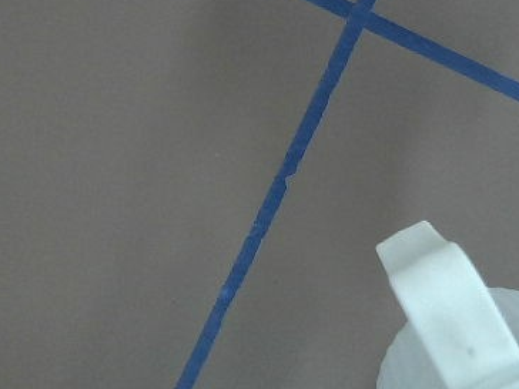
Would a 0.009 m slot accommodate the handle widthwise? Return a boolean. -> false
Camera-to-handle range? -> 0.157 m
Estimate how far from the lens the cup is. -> 0.149 m
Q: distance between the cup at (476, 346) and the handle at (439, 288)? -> 0.016 m
